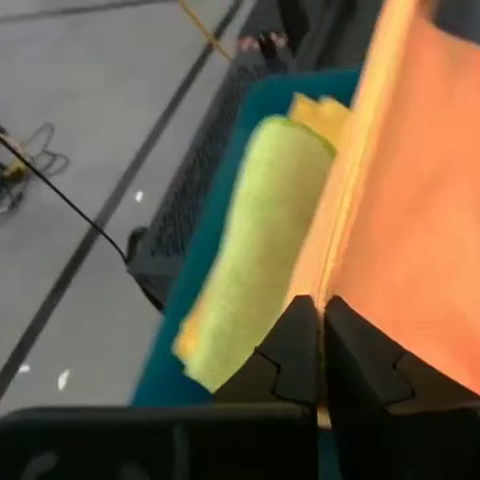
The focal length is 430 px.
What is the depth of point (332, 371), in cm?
8.5
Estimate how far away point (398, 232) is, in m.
0.158
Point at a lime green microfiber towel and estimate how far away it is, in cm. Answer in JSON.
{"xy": [238, 307], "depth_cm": 16.9}
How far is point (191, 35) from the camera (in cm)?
216.7
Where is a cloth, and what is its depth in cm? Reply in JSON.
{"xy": [442, 194], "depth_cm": 17.1}
